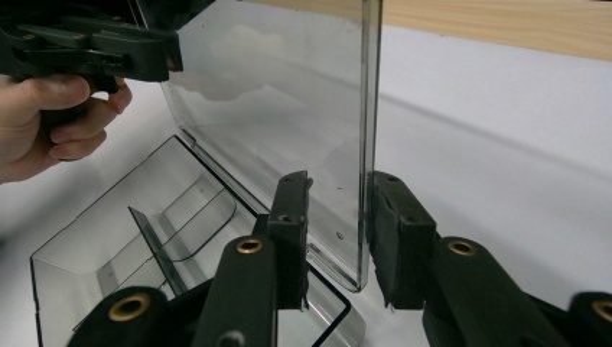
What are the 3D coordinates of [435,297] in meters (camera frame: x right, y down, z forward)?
(0.028, 0.027, 0.067)

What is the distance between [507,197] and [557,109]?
0.229 feet

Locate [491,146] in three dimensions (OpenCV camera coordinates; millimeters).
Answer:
(111, -16, 186)

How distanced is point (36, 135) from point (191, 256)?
0.15 m

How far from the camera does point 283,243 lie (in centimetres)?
7.3

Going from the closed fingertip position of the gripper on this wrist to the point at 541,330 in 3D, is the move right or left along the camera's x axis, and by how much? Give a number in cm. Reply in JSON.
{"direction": "right", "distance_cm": 2.7}

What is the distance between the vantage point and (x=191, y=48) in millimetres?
179

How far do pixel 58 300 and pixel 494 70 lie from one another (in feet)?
1.06

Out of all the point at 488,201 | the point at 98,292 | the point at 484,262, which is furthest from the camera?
the point at 98,292

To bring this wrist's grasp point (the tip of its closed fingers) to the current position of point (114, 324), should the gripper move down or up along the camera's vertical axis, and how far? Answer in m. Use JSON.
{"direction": "down", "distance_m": 0.018}

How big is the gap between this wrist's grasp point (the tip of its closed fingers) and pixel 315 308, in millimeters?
82

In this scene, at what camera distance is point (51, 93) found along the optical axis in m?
0.19

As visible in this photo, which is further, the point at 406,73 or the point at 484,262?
the point at 406,73

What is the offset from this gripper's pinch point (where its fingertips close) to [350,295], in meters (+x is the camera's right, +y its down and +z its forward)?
(0.014, 0.057, 0.051)

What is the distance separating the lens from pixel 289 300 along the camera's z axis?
7.5cm

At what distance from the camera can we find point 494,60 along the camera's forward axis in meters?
0.23

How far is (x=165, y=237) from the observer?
23.4cm

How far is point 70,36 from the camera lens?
174mm

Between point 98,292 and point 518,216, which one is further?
point 98,292

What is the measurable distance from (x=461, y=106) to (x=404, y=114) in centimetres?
3.7

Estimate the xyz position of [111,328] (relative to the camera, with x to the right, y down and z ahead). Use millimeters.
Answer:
(-31, 25, 50)

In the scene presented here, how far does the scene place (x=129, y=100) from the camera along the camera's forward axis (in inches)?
9.57

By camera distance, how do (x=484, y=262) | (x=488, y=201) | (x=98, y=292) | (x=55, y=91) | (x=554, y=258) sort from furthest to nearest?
1. (x=98, y=292)
2. (x=55, y=91)
3. (x=488, y=201)
4. (x=554, y=258)
5. (x=484, y=262)

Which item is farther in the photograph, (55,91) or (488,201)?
(55,91)

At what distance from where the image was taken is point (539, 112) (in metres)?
0.19

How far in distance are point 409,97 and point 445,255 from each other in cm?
19.0

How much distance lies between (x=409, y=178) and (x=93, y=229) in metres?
0.22
